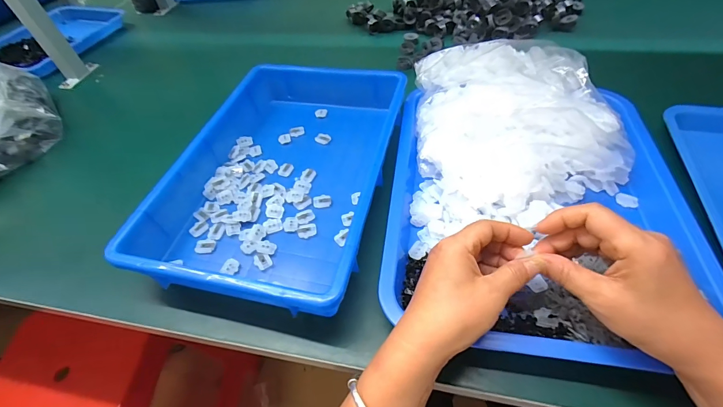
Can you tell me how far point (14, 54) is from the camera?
0.802m

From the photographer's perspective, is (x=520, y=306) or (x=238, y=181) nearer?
(x=520, y=306)

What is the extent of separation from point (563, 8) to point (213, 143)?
703mm

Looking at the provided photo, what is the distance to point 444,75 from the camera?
52.0 cm

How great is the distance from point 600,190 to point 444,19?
1.544 feet

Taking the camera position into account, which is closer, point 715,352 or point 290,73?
point 715,352

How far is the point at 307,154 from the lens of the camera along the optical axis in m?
0.503

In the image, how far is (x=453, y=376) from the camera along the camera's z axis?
12.16 inches

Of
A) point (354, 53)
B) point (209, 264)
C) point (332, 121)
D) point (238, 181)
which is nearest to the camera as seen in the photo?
point (209, 264)

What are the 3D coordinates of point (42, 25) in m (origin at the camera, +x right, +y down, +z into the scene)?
(-0.582, -0.325, 0.643)

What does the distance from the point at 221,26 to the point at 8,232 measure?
0.594 meters

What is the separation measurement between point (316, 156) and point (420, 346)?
0.323 metres

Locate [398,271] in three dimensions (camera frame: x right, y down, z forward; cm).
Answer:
(3.6, 6.8, 35.0)

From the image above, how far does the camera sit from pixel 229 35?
787 mm

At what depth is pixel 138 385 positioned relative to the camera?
23.97 inches

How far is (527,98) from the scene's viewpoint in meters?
0.460

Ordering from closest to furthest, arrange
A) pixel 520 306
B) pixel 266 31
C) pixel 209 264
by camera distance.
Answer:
pixel 520 306
pixel 209 264
pixel 266 31

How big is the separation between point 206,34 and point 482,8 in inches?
23.95

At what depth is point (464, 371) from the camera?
0.312 m

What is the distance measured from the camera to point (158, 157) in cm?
63.6

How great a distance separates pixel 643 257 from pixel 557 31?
62.1 centimetres

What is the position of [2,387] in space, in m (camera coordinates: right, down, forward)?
(-0.607, 0.311, 0.595)

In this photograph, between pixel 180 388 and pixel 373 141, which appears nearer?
pixel 373 141
